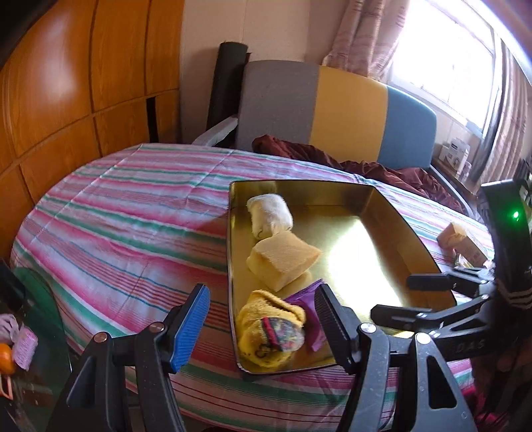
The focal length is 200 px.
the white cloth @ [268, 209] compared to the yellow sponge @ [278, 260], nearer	yellow sponge
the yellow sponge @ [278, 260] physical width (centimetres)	6.7
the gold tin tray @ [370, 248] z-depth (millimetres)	295
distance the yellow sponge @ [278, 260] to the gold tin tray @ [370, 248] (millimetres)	175
